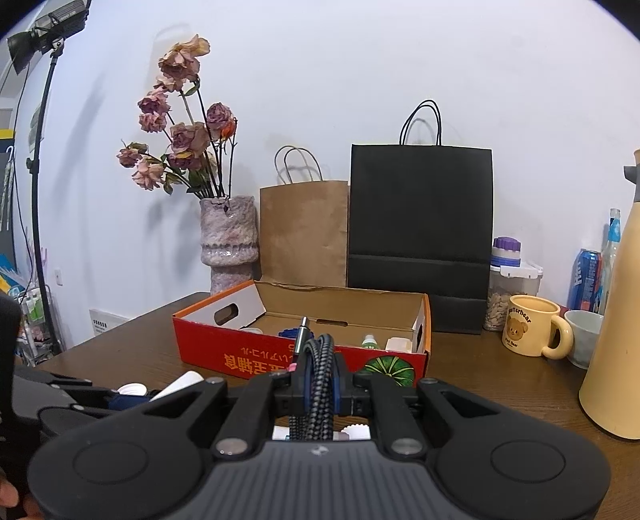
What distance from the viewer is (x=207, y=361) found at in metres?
0.38

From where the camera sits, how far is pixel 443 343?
0.46 meters

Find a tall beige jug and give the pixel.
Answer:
[616,340]

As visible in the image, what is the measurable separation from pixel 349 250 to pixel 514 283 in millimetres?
311

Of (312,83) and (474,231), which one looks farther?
(312,83)

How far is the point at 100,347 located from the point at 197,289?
0.41 m

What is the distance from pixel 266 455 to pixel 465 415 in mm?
55

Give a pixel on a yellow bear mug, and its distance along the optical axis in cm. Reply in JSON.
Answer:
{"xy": [534, 330], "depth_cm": 37.2}

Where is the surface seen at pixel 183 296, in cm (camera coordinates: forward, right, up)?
(84.3, -42.2, -2.1)

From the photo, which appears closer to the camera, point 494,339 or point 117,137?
point 494,339

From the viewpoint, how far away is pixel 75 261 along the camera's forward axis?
1050 millimetres

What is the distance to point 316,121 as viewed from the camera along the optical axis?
23.43 inches

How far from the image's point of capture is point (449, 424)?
62mm

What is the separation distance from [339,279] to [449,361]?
10.74 inches

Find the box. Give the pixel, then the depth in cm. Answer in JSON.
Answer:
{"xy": [223, 352], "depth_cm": 35.7}

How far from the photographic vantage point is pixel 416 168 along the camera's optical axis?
463 mm

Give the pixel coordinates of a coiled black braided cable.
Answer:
(318,367)

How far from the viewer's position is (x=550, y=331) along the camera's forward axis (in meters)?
0.36

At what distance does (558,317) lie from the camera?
1.141ft

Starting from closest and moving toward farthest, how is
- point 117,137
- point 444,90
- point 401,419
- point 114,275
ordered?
point 401,419 < point 444,90 < point 117,137 < point 114,275

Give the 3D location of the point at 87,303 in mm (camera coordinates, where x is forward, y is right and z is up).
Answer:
(1079, -1096, -64)
